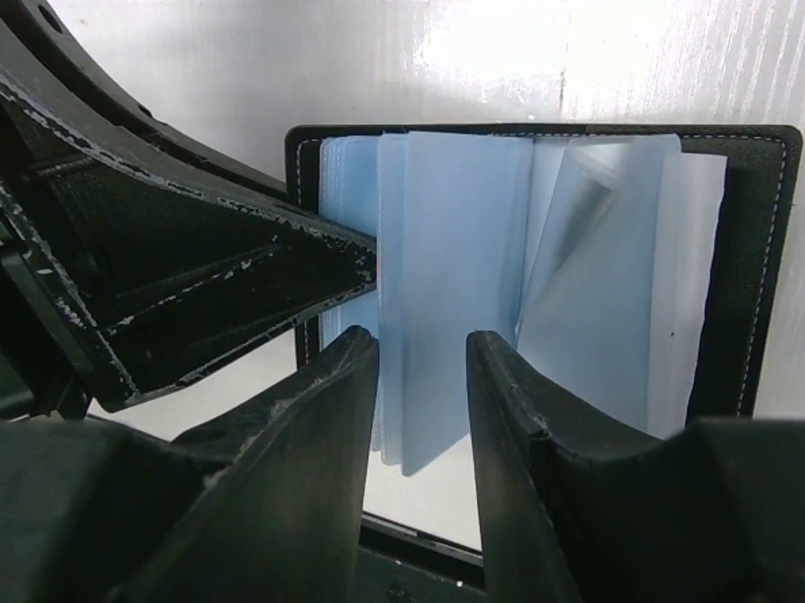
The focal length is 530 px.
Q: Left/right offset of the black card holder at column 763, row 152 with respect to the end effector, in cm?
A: Right: 9.7 centimeters.
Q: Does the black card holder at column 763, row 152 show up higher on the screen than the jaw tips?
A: Yes.
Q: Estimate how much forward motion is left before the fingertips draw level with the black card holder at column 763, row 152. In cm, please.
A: 4.0 centimeters.
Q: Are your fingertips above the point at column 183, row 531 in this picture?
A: Yes.
